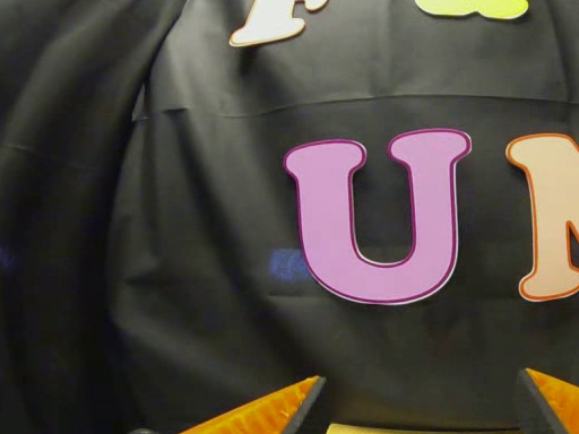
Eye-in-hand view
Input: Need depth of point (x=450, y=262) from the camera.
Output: about 19.8 inches
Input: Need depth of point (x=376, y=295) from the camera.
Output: about 22.0 inches
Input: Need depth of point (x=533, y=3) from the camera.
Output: about 19.2 inches
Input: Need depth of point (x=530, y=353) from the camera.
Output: about 18.0 inches
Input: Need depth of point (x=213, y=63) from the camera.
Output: about 28.5 inches
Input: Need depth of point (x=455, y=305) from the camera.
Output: about 20.0 inches
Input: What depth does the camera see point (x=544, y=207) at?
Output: about 17.7 inches
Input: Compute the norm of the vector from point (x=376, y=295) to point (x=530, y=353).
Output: about 11.4 inches
